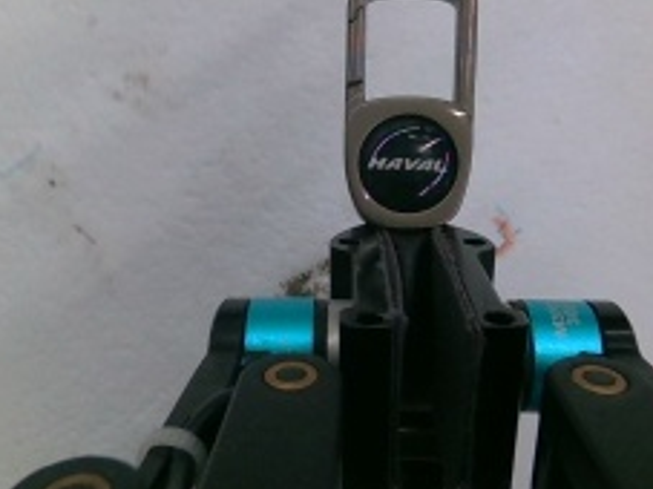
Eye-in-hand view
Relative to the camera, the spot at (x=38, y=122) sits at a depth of 17 cm.
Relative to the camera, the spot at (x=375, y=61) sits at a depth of 17 cm.
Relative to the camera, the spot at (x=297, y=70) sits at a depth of 17 cm.
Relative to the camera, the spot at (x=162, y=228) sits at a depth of 17 cm.
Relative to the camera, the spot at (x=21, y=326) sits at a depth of 17 cm.
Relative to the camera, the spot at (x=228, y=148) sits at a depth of 17 cm.
